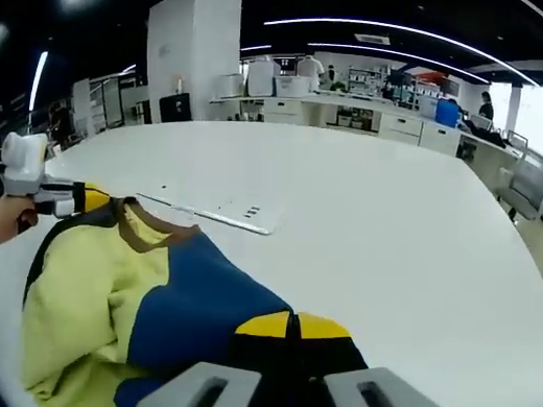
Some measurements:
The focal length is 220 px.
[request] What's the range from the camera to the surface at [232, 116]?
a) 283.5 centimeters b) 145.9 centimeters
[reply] a) 283.5 centimeters
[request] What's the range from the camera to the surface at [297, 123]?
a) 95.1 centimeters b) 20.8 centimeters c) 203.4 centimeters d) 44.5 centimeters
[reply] c) 203.4 centimeters
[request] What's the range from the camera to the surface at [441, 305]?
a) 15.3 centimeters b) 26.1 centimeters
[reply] a) 15.3 centimeters
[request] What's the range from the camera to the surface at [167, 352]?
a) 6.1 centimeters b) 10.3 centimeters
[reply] b) 10.3 centimeters
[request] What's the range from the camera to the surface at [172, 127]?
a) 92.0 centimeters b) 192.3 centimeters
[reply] a) 92.0 centimeters
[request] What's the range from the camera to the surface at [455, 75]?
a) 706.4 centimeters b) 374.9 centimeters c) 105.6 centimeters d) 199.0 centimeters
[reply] b) 374.9 centimeters
